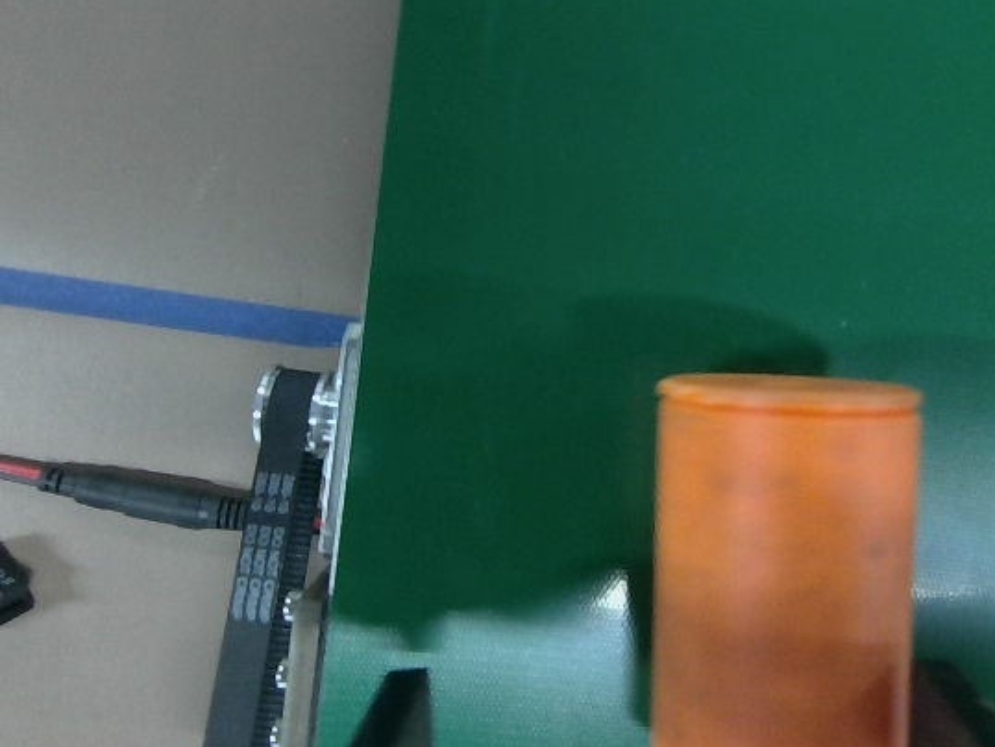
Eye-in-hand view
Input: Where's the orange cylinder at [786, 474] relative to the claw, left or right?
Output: right
